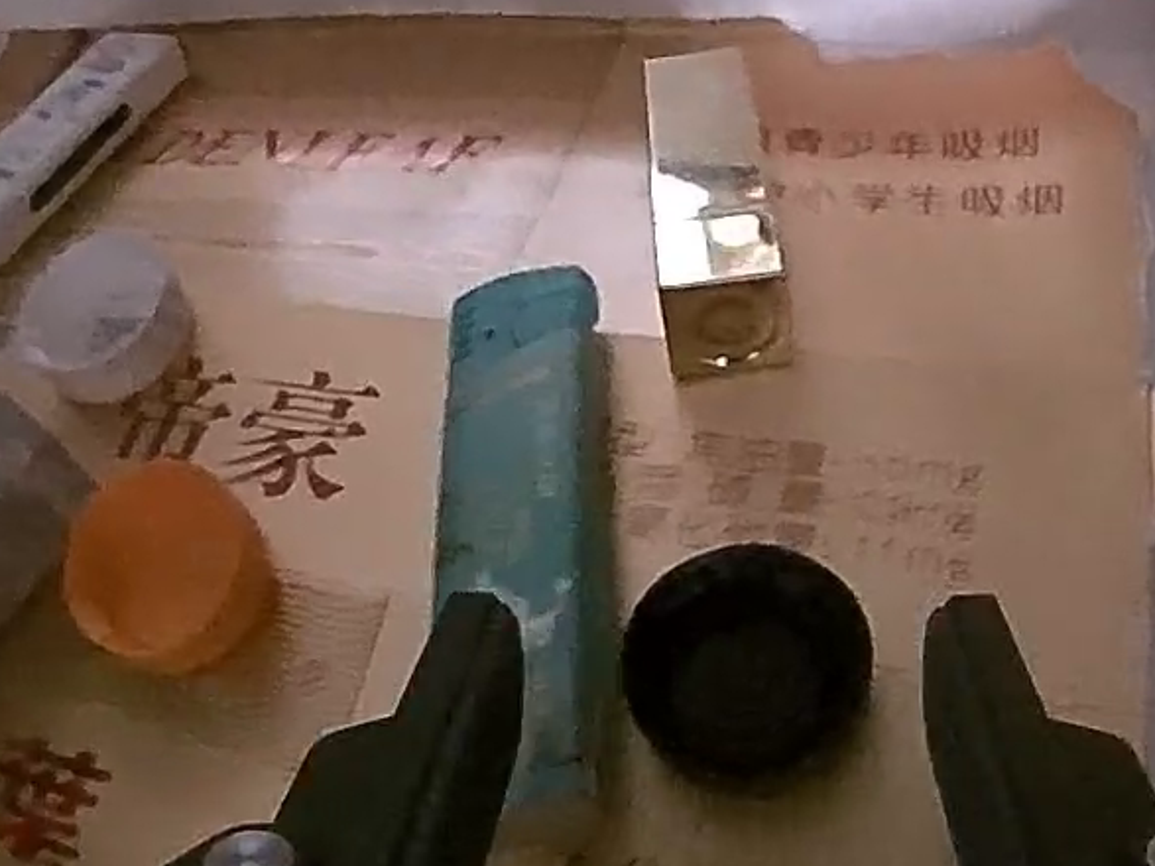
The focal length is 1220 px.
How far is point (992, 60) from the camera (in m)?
0.227
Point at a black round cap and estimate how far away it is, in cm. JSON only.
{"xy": [748, 654], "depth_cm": 14.2}
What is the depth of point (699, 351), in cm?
17.9
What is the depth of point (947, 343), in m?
0.182
